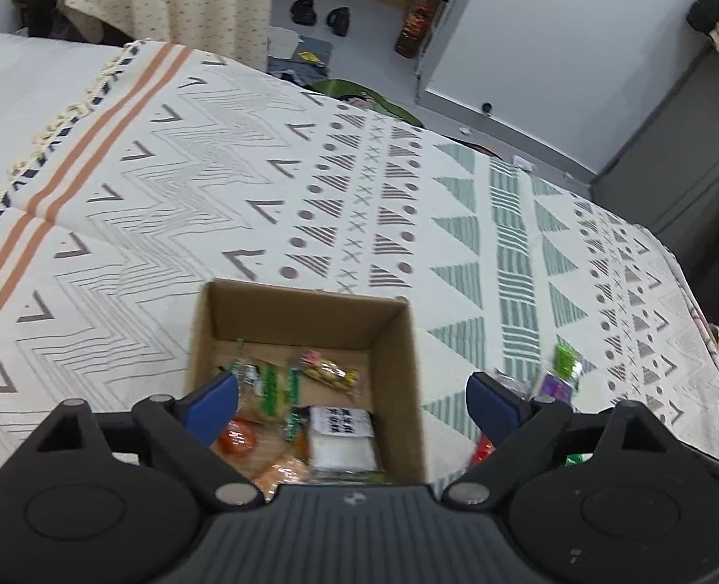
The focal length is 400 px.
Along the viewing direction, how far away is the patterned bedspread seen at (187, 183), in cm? 42.7 centimetres
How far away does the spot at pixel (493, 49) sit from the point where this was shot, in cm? 122.9 centimetres
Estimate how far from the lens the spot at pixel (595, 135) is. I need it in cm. 141.5 centimetres
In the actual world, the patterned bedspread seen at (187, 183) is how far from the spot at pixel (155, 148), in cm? 8.5 centimetres
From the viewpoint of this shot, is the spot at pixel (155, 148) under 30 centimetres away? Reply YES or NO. NO
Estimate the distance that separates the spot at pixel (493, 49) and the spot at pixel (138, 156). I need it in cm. 133.8 centimetres
